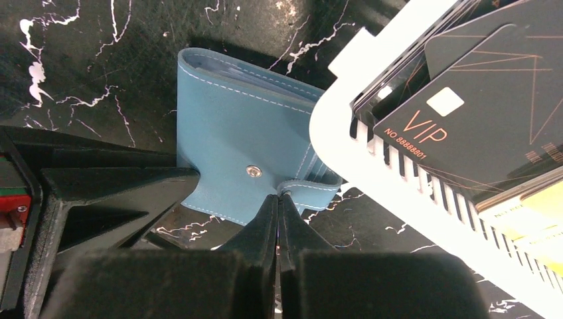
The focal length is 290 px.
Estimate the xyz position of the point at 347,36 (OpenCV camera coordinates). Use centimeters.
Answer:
(2.6, -5.0, 11.5)

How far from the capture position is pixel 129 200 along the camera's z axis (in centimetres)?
12.9

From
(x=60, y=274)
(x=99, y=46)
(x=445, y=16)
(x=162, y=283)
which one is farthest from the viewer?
(x=99, y=46)

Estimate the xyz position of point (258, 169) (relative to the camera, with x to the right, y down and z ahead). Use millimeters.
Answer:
(-12, 4, 153)

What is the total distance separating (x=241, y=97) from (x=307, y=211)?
0.097 meters

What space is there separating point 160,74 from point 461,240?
16.2cm

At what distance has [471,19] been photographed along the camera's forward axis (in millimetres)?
89

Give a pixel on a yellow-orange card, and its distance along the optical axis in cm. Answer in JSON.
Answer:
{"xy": [541, 203], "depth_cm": 12.8}

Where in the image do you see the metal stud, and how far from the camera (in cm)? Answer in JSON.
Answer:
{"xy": [252, 171], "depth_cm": 15.6}

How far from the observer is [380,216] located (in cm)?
18.2

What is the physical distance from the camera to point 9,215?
8.8cm

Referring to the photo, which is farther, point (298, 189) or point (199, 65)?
point (298, 189)

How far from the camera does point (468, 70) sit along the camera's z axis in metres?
0.094

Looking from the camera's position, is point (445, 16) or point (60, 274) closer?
point (445, 16)

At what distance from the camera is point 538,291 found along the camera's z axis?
142 millimetres

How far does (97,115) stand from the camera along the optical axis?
0.557 ft

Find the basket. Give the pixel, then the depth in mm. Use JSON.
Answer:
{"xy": [338, 143], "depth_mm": 101}

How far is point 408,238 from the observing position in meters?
0.192

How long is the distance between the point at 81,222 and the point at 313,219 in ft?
0.433

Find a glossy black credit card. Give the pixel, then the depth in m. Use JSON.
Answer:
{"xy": [478, 113], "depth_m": 0.106}
